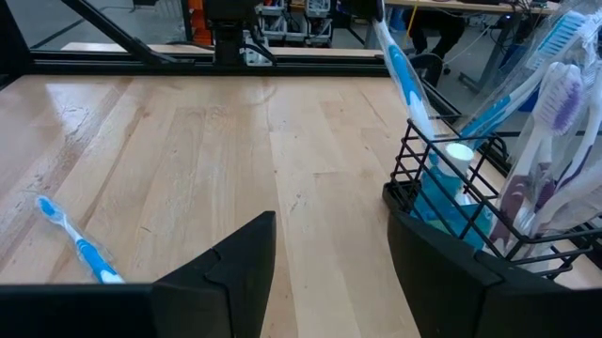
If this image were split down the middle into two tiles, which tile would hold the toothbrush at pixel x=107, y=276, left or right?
Left.

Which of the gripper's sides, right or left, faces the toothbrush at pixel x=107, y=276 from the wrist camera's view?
Left.

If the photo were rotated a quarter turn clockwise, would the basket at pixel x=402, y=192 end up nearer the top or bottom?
Bottom.

